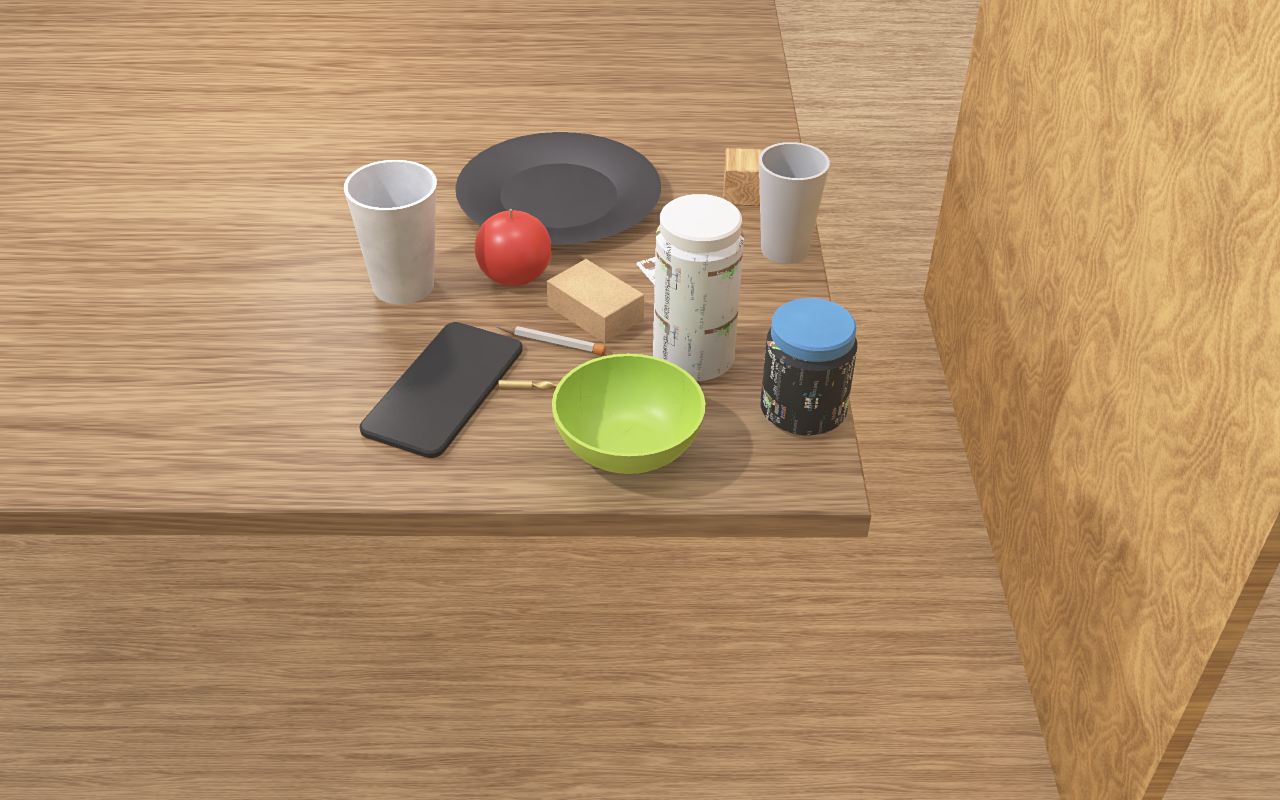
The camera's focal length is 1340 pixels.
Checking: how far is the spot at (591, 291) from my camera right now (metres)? 1.2 m.
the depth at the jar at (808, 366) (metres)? 1.1 m.
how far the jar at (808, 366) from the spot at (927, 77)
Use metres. 2.0 m.
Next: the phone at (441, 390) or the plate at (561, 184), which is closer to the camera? The phone.
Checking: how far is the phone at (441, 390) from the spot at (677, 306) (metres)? 0.2 m.
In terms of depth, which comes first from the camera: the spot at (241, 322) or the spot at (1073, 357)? The spot at (241, 322).
